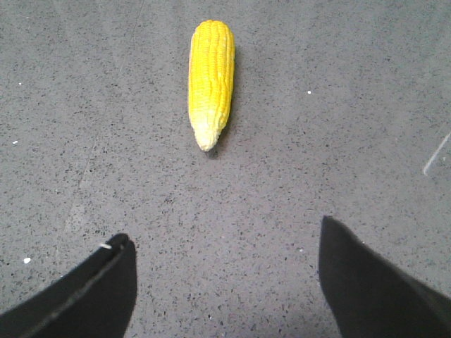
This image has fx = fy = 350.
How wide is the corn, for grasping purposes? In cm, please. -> 4.5 centimeters
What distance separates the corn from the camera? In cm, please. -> 37.0 centimeters
